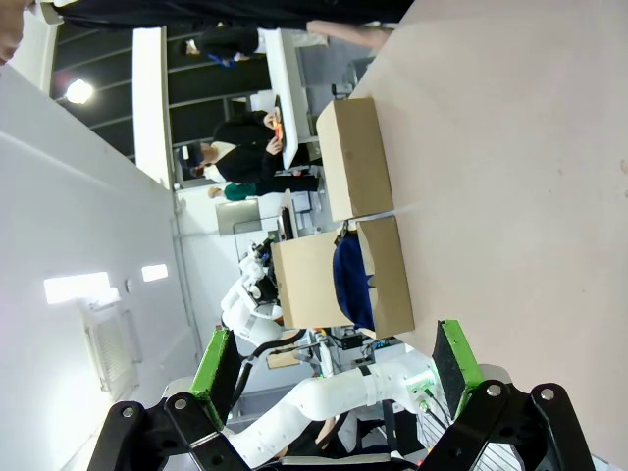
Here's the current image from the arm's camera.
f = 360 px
Based on this photo, what's the distance between the surface at (x=237, y=77) and the surface at (x=488, y=430)? Answer: 6.29 m.
closer to camera: the surface at (x=348, y=166) or the surface at (x=108, y=182)? Answer: The surface at (x=348, y=166).
The surface at (x=415, y=183) vs the surface at (x=237, y=77): is the first one nearer the camera? Answer: Yes.
camera distance: the surface at (x=194, y=283) less than the surface at (x=488, y=430)? Answer: No.
how about the surface at (x=153, y=153), is it farther than 3.2 m from the camera Answer: Yes.
What's the 3D distance the surface at (x=415, y=183) to the surface at (x=153, y=153)? Answer: 5.28 m.
